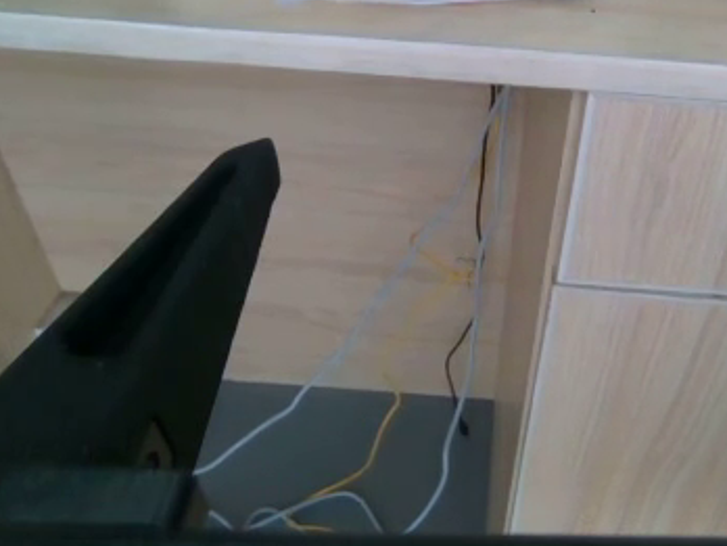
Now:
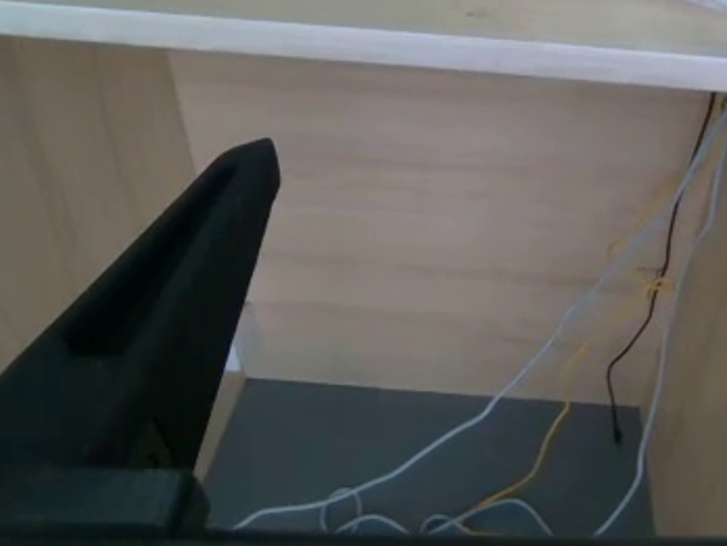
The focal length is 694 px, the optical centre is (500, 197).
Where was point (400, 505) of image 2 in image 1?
[223, 499]
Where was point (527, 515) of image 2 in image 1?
[358, 508]
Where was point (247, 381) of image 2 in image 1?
hidden
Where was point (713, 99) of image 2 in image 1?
[492, 84]
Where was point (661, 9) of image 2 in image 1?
out of view
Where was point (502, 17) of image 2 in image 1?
out of view
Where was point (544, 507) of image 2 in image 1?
[374, 500]
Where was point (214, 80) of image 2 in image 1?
out of view
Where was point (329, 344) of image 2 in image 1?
hidden
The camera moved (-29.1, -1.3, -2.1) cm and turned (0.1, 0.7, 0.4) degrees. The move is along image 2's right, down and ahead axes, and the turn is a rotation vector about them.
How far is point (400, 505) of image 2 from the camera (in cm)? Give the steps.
In image 1: (223, 499)
Lens distortion: small
With the camera's turn undone = (223, 499) rotated by (-0.1, -0.7, -0.4) degrees = (215, 504)
Disparity in x = 215 - 400 = -185 px
Pixels from centre = 215 - 500 = -285 px
Depth = (focal length * move right - pixels from centre * move ahead) / disparity = (694 * (-29.1) - (-285) * (-2.1)) / (-185) = (-20195.4 - 598.5) / (-185) = -20793.9 / (-185) = 112.4 cm
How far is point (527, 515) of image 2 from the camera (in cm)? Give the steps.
In image 1: (358, 508)
Lens distortion: small
With the camera's turn undone = (358, 508) rotated by (-0.1, -0.7, -0.4) degrees = (351, 511)
Disparity in x = 351 - 527 = -176 px
Pixels from centre = 351 - 500 = -149 px
Depth = (focal length * move right - pixels from centre * move ahead) / disparity = (694 * (-29.1) - (-149) * (-2.1)) / (-176) = (-20195.4 - 312.9) / (-176) = -20508.3 / (-176) = 116.5 cm
